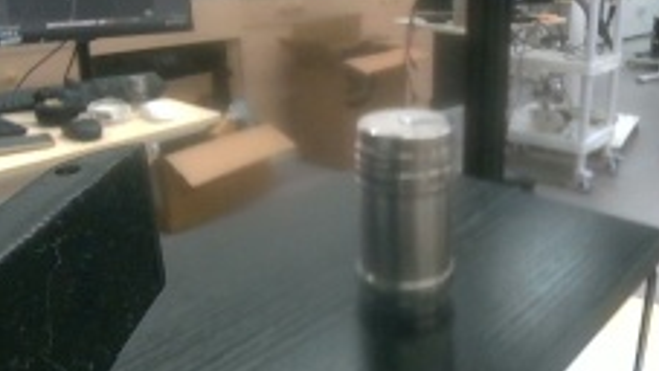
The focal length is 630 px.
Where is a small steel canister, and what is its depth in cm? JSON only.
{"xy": [404, 143], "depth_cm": 23.4}
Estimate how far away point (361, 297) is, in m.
0.27
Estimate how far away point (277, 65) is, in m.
2.88
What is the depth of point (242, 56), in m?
2.75
